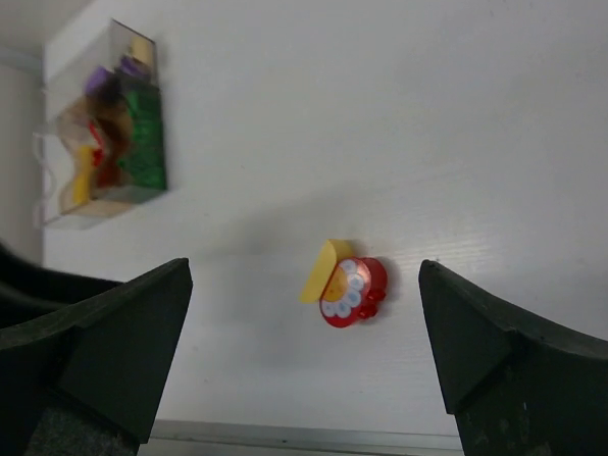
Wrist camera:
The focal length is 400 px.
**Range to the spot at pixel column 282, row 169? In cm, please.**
42.9

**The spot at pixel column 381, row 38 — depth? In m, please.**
0.372

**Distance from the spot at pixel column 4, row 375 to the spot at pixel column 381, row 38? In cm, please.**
38.7

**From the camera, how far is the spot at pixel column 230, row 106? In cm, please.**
48.4

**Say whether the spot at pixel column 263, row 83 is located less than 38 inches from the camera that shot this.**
Yes

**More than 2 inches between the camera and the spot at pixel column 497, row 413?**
Yes

